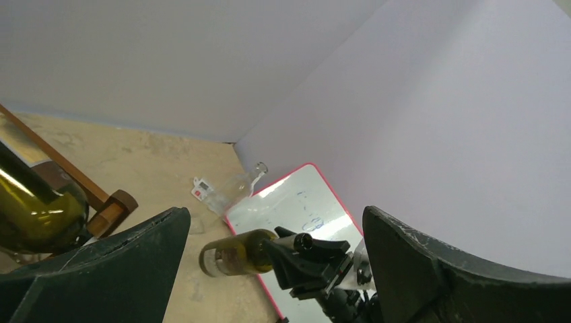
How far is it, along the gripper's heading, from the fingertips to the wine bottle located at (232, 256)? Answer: 15.3 centimeters or so.
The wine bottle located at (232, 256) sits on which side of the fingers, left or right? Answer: Looks like left.
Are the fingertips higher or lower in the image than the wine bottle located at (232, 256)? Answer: The fingertips are higher in the image.
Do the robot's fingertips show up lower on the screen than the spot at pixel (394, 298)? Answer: No.
